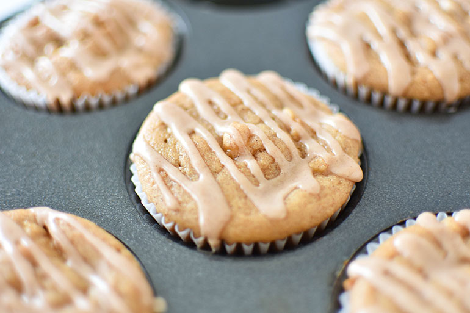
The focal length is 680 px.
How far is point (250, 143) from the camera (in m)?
0.216
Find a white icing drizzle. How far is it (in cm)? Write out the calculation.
Pixel: (232, 128)
Edges: (131, 157), (358, 139)
Size in the image = sqrt((358 - 131)**2 + (157 - 139)**2) = 228 px
Actual size ~ 7.2 cm
Distance = focal length * actual size / size in the image = 680 * 7.2 / 228 = 21.5 cm
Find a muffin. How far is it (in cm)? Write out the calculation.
Pixel: (244, 160)
Edges: (132, 160), (357, 162)
Size in the image = sqrt((357 - 132)**2 + (162 - 160)**2) = 225 px
Actual size ~ 7.1 cm
Distance = focal length * actual size / size in the image = 680 * 7.1 / 225 = 21.5 cm
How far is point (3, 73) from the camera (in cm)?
25.1
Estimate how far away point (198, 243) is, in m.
0.204
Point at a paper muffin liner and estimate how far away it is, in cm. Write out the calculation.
Pixel: (242, 246)
Edges: (170, 233), (361, 154)
Size in the image = sqrt((361 - 170)**2 + (233 - 154)**2) = 207 px
Actual size ~ 6.3 cm
Distance = focal length * actual size / size in the image = 680 * 6.3 / 207 = 20.7 cm
